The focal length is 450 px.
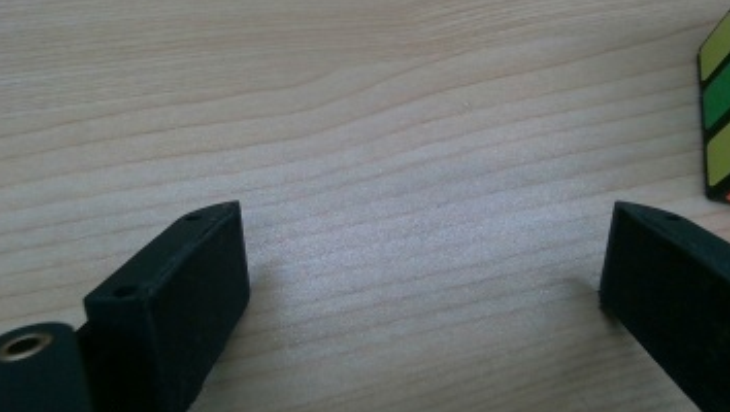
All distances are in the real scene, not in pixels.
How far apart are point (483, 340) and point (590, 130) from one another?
0.067 meters

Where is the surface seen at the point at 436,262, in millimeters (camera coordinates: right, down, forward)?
(17, 13, 105)

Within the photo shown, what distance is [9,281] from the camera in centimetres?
10.6

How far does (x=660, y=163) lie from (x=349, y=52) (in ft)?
0.308

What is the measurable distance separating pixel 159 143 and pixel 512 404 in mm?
109

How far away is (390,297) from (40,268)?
8.3cm

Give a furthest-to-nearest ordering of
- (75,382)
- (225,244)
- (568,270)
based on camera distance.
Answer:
(568,270)
(225,244)
(75,382)

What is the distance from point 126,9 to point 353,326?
0.428 feet

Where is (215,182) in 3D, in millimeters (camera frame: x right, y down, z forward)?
(-39, -6, 117)

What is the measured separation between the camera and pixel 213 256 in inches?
3.04

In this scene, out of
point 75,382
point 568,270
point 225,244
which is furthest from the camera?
point 568,270

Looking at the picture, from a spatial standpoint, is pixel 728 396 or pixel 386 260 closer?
pixel 728 396

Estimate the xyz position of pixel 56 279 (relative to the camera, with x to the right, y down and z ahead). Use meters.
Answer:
(-0.072, 0.017, 0.106)

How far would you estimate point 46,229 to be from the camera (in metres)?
0.112

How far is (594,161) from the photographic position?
117mm

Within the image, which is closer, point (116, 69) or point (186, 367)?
point (186, 367)

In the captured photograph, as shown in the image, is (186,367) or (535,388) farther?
(535,388)

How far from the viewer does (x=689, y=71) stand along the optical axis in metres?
0.131

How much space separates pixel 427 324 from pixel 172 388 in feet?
0.175

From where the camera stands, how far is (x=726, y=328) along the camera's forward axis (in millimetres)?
60

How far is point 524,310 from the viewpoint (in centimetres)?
9.9

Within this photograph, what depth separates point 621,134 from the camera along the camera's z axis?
0.121 meters

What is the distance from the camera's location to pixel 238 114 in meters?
0.128
